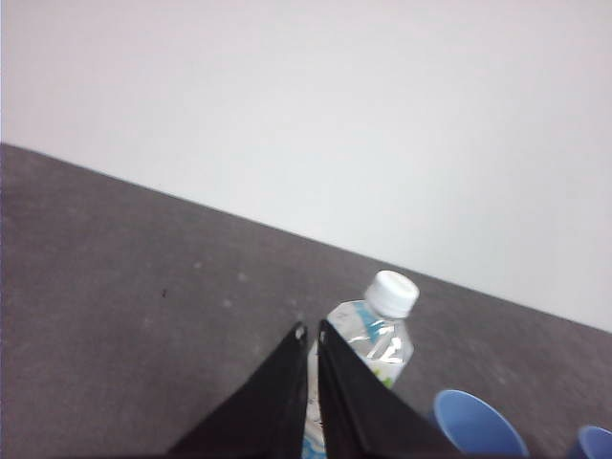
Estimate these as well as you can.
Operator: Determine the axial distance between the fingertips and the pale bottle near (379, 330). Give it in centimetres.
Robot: 13.8
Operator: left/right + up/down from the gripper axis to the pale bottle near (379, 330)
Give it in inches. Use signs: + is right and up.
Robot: 1.7, -3.6
